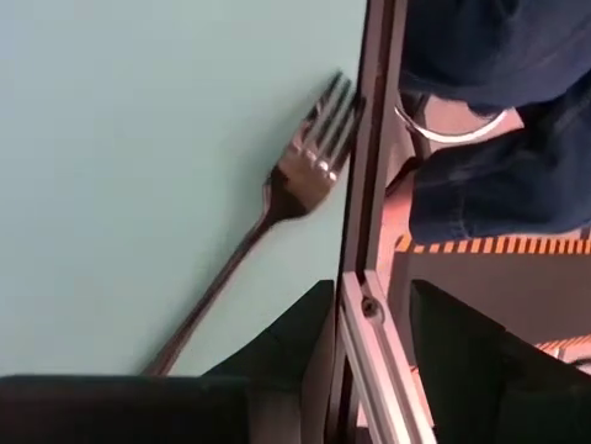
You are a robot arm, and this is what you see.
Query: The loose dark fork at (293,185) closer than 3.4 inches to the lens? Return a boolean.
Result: False
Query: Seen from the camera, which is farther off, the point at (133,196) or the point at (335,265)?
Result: The point at (335,265) is further.
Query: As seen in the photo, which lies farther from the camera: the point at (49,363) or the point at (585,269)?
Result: The point at (585,269).
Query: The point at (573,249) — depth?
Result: Approximately 62.5 inches.
